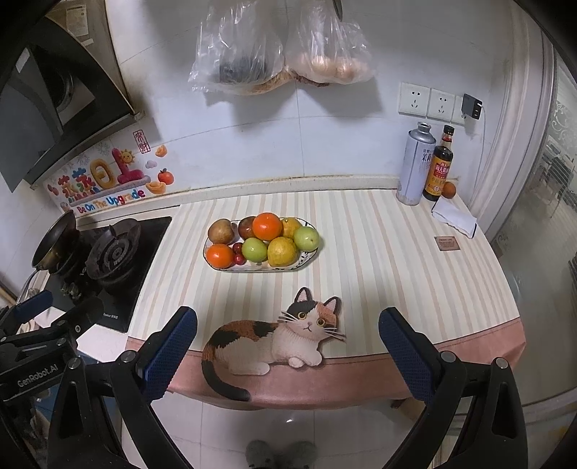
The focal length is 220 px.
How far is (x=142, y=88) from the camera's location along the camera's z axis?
39.1 cm

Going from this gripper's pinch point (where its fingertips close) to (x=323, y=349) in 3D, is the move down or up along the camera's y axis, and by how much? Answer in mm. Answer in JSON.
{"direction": "down", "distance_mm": 157}

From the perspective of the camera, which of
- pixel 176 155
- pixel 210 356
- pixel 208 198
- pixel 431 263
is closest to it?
pixel 210 356

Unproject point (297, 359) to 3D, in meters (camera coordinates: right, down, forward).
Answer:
(0.019, 0.208, 0.370)

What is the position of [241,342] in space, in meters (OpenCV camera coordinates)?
(-0.088, 0.190, 0.400)

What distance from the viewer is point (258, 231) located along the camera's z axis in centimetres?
47.7

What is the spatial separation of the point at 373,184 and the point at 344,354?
1.663 ft

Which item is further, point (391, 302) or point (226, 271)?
point (226, 271)

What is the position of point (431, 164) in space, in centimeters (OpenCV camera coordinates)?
(42.7, -23.8, 52.7)

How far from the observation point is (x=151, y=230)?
25.40 inches

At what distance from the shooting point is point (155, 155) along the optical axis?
570mm

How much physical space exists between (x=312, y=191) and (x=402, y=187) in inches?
10.94

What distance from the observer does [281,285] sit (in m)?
0.47

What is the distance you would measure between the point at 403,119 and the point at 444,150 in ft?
0.49

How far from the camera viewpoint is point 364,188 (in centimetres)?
65.3

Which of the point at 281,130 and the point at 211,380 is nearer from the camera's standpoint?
the point at 211,380

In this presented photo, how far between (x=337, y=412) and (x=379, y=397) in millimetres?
795

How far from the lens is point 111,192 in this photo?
0.67 meters

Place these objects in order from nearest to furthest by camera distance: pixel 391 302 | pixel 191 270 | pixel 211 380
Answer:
1. pixel 211 380
2. pixel 391 302
3. pixel 191 270

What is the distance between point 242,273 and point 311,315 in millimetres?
186

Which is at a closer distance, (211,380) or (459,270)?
(211,380)

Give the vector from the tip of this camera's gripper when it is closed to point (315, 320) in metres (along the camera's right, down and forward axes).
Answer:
(0.055, 0.111, 0.286)

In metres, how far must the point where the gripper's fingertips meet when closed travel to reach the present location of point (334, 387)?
0.30

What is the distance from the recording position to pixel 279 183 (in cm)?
65.5

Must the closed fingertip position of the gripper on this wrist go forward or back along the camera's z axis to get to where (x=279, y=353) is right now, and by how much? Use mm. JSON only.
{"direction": "forward", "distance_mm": 252}

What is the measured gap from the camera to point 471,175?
56.3 cm

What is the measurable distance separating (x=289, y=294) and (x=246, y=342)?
135 millimetres
